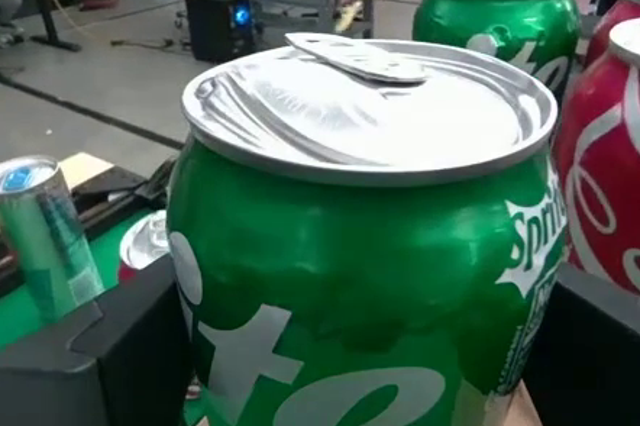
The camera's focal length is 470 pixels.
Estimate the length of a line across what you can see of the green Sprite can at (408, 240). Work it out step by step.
Real span ≈ 6.1 cm
Opposite edges: (170, 240), (562, 240)
Span in pixels = 562 − 170 = 392 px
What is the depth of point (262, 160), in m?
0.061
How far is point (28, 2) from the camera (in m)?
3.887
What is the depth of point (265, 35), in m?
3.548
